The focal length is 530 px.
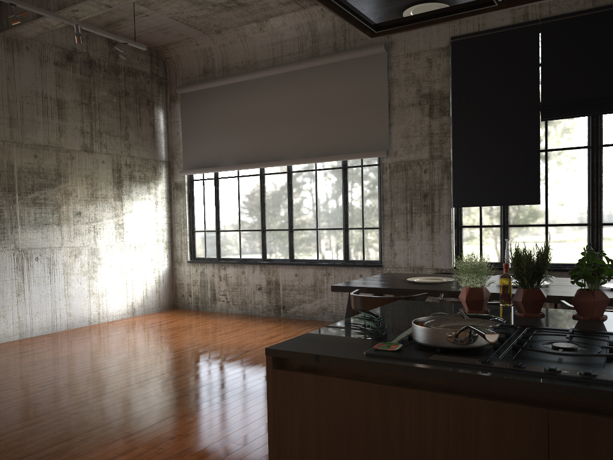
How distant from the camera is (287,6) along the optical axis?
28.6 ft

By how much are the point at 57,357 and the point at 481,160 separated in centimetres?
649

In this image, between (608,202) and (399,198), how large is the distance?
2.88 metres

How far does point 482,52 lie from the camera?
767 centimetres

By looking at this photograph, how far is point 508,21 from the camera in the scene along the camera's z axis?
7.45 m

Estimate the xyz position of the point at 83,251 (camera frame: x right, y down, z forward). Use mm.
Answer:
(-3871, 82, 9211)

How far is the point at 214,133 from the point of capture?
33.7 feet

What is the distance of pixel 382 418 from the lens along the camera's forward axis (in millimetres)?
1603

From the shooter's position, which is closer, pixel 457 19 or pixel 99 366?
pixel 457 19

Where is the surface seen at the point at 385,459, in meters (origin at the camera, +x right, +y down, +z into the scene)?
(0.24, 0.64, 1.60)

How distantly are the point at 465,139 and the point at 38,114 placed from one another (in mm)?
6701

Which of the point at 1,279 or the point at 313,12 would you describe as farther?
the point at 313,12

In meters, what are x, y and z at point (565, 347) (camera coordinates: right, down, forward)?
(0.83, 0.32, 1.69)

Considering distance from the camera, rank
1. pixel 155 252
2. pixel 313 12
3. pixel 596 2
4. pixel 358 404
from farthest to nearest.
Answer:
pixel 155 252 > pixel 313 12 > pixel 596 2 > pixel 358 404

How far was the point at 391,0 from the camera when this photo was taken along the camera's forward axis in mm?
2021

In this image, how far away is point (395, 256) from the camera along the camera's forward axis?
849cm

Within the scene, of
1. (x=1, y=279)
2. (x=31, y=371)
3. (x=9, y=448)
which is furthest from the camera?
(x=1, y=279)

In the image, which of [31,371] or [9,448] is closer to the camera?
[9,448]

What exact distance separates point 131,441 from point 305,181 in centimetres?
603

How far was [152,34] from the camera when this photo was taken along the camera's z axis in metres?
9.82

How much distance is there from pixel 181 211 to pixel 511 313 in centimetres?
924

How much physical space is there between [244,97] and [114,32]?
2.64m

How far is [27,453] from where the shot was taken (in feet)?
13.2
